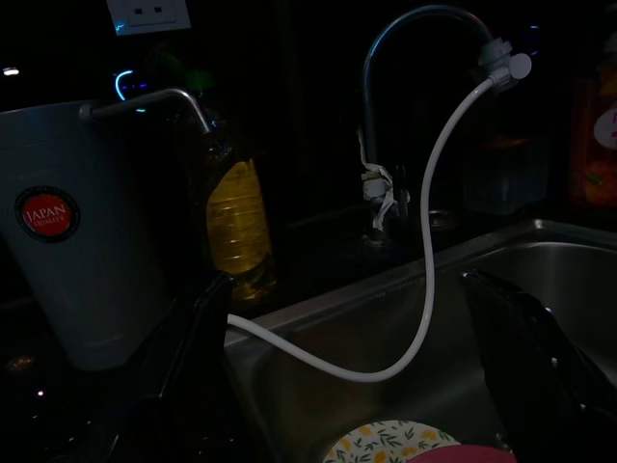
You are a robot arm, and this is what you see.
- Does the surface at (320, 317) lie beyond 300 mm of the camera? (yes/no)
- yes
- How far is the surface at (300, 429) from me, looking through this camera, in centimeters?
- I'd say 43.9 cm.
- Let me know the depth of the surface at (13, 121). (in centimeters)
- Maybe 28.9 cm.
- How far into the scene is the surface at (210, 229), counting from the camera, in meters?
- The surface at (210, 229) sits about 0.454 m away.
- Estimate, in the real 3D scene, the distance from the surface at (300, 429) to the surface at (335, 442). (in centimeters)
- My estimate is 7.3 cm.
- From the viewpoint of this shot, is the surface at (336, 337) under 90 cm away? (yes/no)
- yes
